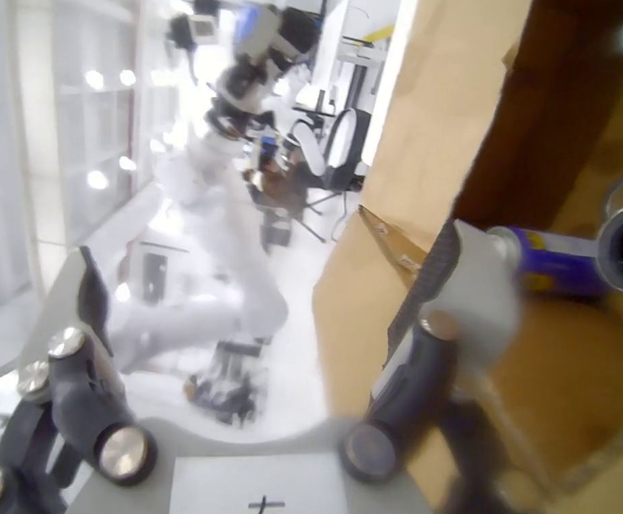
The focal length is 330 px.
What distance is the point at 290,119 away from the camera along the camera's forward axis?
262.8 cm

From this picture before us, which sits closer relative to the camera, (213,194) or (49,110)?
(213,194)

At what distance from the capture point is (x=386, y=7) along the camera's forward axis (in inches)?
116.11

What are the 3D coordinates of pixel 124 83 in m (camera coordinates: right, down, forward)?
(-3.470, -3.226, 5.356)

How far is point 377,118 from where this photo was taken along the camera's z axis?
2.692ft

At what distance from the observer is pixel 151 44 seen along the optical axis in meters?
5.26

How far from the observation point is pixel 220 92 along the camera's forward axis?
0.36 m

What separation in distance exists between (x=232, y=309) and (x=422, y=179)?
439 mm

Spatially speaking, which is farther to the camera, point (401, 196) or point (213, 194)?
point (213, 194)

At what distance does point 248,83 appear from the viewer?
0.34 metres

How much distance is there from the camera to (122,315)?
0.52m

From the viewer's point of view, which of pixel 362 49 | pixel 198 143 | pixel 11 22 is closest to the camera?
pixel 198 143

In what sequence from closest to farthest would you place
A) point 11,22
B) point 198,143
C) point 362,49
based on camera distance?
point 198,143 < point 362,49 < point 11,22

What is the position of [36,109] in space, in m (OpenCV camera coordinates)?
(-3.961, -2.125, 3.921)

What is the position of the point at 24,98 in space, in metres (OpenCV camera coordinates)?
(-4.070, -2.248, 3.801)

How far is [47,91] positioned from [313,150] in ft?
13.75

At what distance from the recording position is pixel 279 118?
2.56 meters

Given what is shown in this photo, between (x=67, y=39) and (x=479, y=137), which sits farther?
(x=67, y=39)

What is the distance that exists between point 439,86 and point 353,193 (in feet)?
9.30

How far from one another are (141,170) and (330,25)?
547.2cm

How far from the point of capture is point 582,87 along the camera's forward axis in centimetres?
30.1

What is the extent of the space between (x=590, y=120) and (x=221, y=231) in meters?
0.44

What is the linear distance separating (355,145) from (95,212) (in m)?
5.56
